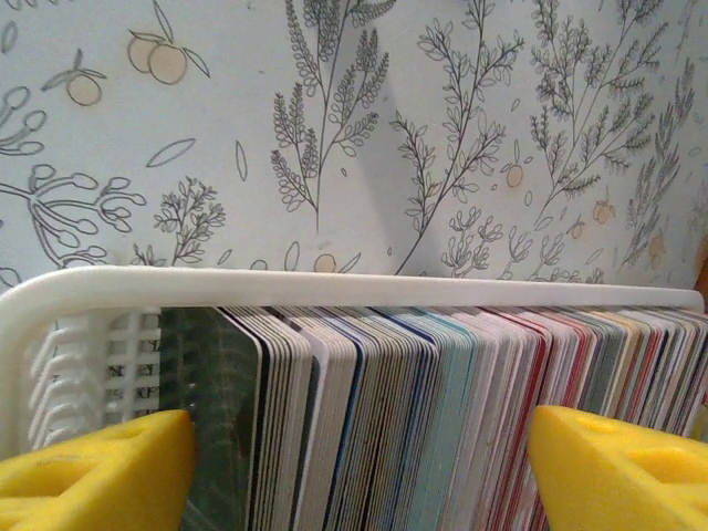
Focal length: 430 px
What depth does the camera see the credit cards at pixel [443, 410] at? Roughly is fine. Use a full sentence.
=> Relative to the camera, the credit cards at pixel [443, 410] sits at a depth of 11 centimeters.
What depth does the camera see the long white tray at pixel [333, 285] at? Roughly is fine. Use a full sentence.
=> Relative to the camera, the long white tray at pixel [333, 285] sits at a depth of 10 centimeters.
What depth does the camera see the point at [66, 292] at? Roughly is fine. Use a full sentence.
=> Relative to the camera, the point at [66, 292] sits at a depth of 7 centimeters.
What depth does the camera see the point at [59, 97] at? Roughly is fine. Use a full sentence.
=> Relative to the camera, the point at [59, 97] sits at a depth of 10 centimeters.
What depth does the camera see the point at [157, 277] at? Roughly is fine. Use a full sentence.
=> Relative to the camera, the point at [157, 277] sits at a depth of 8 centimeters.
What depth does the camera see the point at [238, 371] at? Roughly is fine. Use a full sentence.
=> Relative to the camera, the point at [238, 371] sits at a depth of 9 centimeters.
